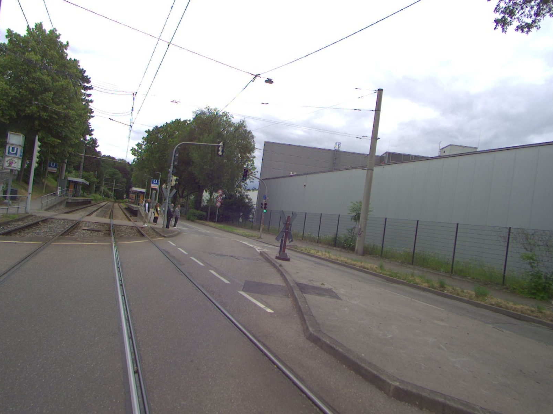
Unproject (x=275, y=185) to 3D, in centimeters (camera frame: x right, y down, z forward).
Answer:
(-10, -270, 4555)

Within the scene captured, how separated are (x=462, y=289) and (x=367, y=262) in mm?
5997

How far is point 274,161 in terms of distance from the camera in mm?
50284

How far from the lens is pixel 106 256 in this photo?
28.3ft

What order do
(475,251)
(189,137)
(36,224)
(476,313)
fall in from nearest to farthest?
(476,313), (36,224), (475,251), (189,137)

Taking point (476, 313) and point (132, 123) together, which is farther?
point (132, 123)

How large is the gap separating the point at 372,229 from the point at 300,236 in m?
6.68

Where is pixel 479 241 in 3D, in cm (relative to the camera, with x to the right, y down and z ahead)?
(1163, 192, 1994)

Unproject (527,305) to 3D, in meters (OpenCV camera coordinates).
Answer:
(8.11, 3.07, 11.23)

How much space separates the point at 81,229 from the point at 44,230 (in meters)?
2.47

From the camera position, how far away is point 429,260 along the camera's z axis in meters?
21.1

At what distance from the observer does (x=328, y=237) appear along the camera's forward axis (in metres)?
28.1

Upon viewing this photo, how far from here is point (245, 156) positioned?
175ft

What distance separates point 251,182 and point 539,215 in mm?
48001

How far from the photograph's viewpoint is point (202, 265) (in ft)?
31.5

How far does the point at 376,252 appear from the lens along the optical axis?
895 inches

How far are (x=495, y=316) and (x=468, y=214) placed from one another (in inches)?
484

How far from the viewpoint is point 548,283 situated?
13.8 meters

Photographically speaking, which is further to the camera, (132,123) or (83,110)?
(83,110)

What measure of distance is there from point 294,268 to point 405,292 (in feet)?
12.6

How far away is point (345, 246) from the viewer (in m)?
25.8

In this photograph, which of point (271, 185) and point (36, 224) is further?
point (271, 185)

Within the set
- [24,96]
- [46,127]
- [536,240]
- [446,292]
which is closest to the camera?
[446,292]
